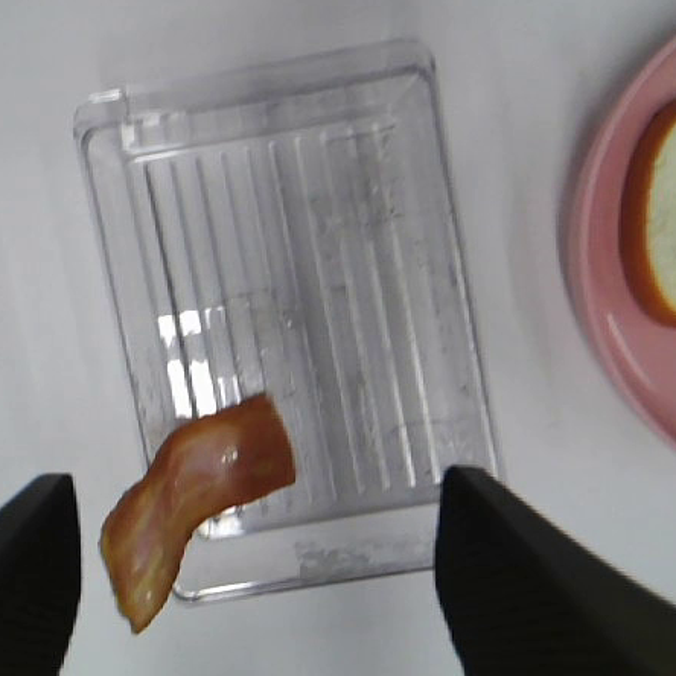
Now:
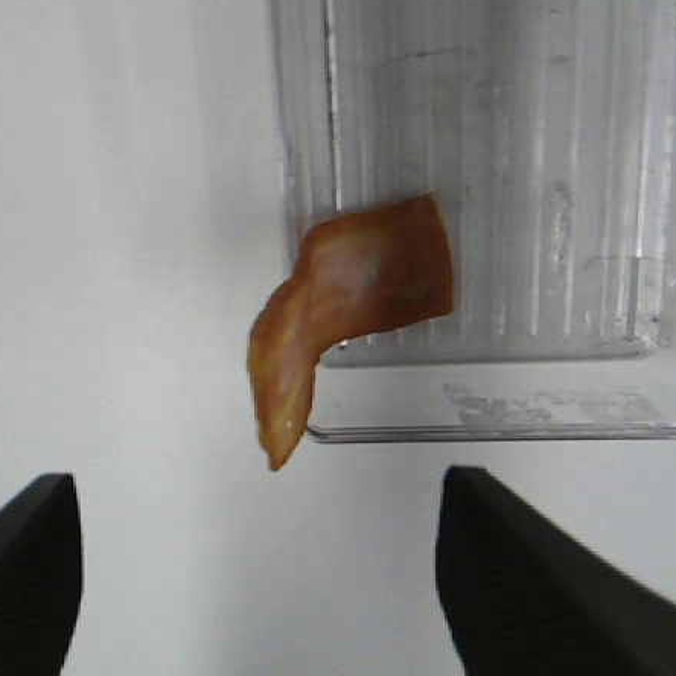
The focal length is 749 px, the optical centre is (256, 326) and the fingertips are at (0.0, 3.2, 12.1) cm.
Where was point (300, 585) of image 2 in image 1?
out of view
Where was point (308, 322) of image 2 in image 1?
[171, 507]
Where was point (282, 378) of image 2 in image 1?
[137, 558]
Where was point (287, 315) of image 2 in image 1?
[140, 507]
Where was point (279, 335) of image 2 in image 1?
[131, 525]
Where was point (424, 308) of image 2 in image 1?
[273, 481]
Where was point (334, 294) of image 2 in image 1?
[200, 480]
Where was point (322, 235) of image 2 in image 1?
[182, 436]
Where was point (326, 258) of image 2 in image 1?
[189, 452]
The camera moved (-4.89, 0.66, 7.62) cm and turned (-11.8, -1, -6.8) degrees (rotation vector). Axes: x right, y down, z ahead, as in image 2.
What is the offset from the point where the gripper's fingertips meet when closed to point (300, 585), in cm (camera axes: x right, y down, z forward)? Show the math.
In image 1: out of view, so can't triangulate
Estimated depth ≈ 29.8 cm
Right of the camera = (x - centre x) × depth / focal length = (300 - 256) × 29.8 / 749 = 1.8 cm
Down from the camera = (y - centre y) × depth / focal length = (585 - 326) × 29.8 / 749 = 10.3 cm
From the fingertips = (right, down, depth) - fingertips = (1.8, 10.3, 29.8) - (0.0, 3.2, 12.1) = (1.8, 7.1, 17.7) cm
Between the fingers? no
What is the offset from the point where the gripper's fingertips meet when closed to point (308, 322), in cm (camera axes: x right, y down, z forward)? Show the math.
In image 1: (171, 507)
Lens distortion: small
Corrected for the turn = (171, 507) rotated by (11.8, 1, 6.8) degrees = (175, 339)
Parallax in x = 175 - 308 = -133 px
Pixels from centre = 175 - 256 = -81 px
Depth = (focal length × move right - pixels from centre × move ahead) / parallax = (749 × (-4.89) - (-81) × 7.62) / (-133) = (-3662.61 - (-617.22)) / (-133) = -3045.39 / (-133) = 22.9 cm
Right of the camera = (x - centre x) × depth / focal length = (308 - 256) × 22.9 / 749 = 1.6 cm
Down from the camera = (y - centre y) × depth / focal length = (322 - 326) × 22.9 / 749 = -0.1 cm
From the fingertips = (right, down, depth) - fingertips = (1.6, -0.1, 22.9) - (0.0, 3.2, 12.1) = (1.6, -3.3, 10.8) cm
Between the fingers? no
